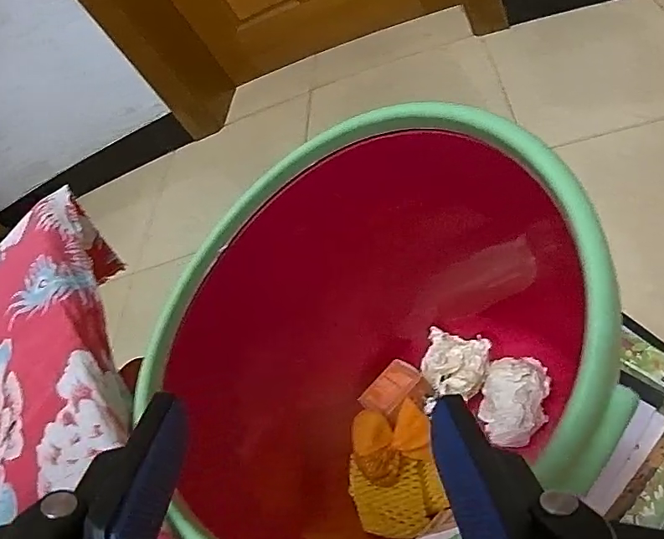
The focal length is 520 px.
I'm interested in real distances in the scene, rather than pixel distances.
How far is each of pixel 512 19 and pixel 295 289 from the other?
114.7cm

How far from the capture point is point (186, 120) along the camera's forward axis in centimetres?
147.1

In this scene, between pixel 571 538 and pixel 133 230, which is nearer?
pixel 571 538

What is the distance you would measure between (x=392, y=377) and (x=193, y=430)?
19.6cm

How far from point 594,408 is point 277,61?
1567mm

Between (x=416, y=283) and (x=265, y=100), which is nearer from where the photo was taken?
(x=416, y=283)

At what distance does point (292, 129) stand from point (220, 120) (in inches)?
12.73

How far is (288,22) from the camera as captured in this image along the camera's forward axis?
1.414 metres

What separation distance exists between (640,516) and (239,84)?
1.615 m

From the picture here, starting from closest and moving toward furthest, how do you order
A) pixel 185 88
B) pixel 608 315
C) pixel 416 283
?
pixel 608 315 < pixel 416 283 < pixel 185 88

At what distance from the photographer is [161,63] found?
1308 millimetres

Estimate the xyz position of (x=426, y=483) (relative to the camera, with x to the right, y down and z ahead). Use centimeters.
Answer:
(7.8, 17.4, 39.0)

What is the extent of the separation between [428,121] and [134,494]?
0.747 ft

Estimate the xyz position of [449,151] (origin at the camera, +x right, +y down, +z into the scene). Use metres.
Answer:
(0.063, -0.063, 0.265)

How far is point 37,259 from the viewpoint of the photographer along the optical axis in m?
0.365

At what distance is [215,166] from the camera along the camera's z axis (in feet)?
4.585

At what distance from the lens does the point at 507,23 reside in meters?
1.164

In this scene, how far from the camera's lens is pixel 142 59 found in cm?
129.0

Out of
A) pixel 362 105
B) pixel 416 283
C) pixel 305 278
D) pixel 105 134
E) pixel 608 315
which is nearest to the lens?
pixel 608 315

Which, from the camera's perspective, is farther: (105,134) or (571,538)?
(105,134)

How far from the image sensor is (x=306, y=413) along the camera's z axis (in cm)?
38.4

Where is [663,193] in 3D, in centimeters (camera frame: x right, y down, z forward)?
(56.7, -12.9, 74.0)

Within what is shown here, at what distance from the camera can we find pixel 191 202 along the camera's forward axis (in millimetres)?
1352
